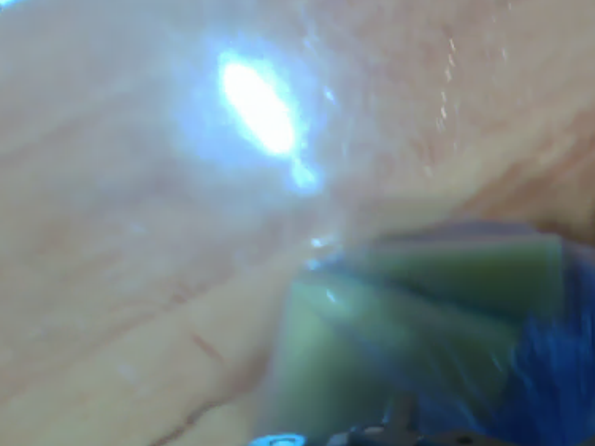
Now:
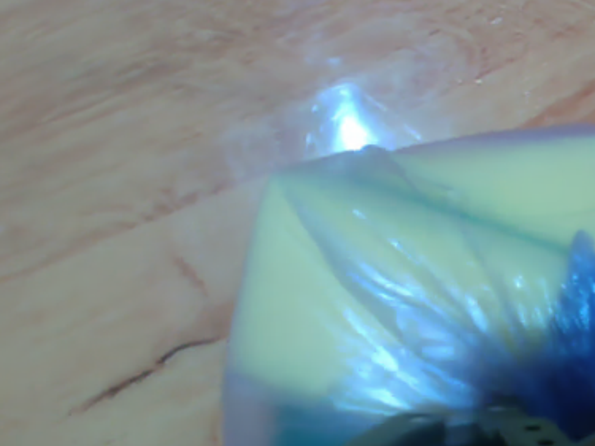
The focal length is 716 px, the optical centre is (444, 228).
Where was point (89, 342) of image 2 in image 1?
[130, 412]
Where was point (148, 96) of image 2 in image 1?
[155, 207]
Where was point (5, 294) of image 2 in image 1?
[52, 383]
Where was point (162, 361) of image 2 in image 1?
[193, 420]
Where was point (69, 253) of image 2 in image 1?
[103, 343]
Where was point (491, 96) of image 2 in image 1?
[439, 183]
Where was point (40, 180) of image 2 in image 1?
[70, 286]
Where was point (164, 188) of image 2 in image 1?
[178, 282]
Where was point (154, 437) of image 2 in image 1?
out of view
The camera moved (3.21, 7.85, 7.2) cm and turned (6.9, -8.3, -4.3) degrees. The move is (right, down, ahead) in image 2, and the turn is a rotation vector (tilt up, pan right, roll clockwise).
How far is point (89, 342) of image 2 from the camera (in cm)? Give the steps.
Match in image 1: (130, 412)
Lens distortion: small
With the camera's turn undone = (130, 412) rotated by (-6.9, 8.3, 4.3) degrees = (223, 475)
Parallax in x = 223 - 89 = 134 px
Pixels from centre = 223 - 444 = -221 px
Depth = (focal length · move right - pixels from centre · move ahead) / parallax = (716 · 3.21 - (-221) · 7.2) / 134 = (2298.36 - (-1591.2)) / 134 = 3889.56 / 134 = 29.0 cm
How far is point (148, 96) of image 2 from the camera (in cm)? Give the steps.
Match in image 1: (155, 207)
Lens distortion: small
With the camera's turn undone = (155, 207) rotated by (-6.9, 8.3, 4.3) degrees = (268, 276)
Parallax in y = 276 - 96 = 180 px
Pixels from centre = 276 - 228 = 48 px
Depth = (focal length · move down - pixels from centre · move ahead) / parallax = (716 · 7.85 - 48 · 7.2) / 180 = (5620.6 - 345.6) / 180 = 5275 / 180 = 29.3 cm
